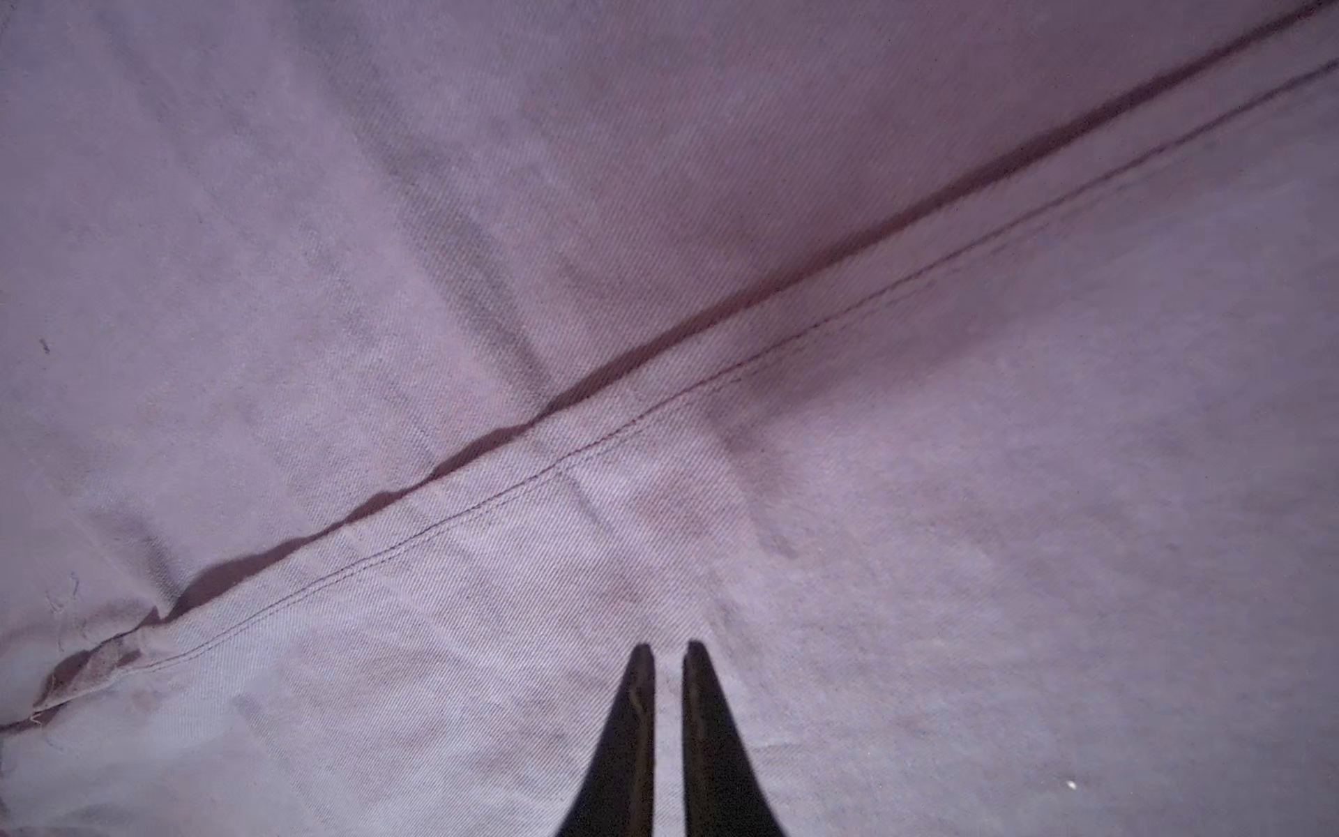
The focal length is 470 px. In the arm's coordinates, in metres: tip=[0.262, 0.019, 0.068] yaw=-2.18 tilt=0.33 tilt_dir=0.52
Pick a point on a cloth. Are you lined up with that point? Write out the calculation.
Cloth: at (959, 472)
Going straight down, the gripper lands at: (709, 523)
Error right in the picture ≈ 0.063 m
Error up in the picture ≈ 0.025 m
Picture right, in the arm's axes = (cos(yaw), sin(yaw)) = (cos(-2.18), sin(-2.18)) = (-0.572, -0.820)
Picture up, in the arm's axes = (-sin(yaw), cos(yaw)) = (0.820, -0.572)
Move = error right · picture right + error up · picture up = 0.063 · (-0.572, -0.820) + 0.025 · (0.820, -0.572) = (-0.016, -0.066) m
New position = tip + move = (0.262, 0.019) + (-0.016, -0.066) = (0.246, -0.047) m
Length of the move = √((-0.016)² + (-0.066)²) = 0.068 m
Lined up (within 0.02 m)? 0.068 ≥ 0.02, so no
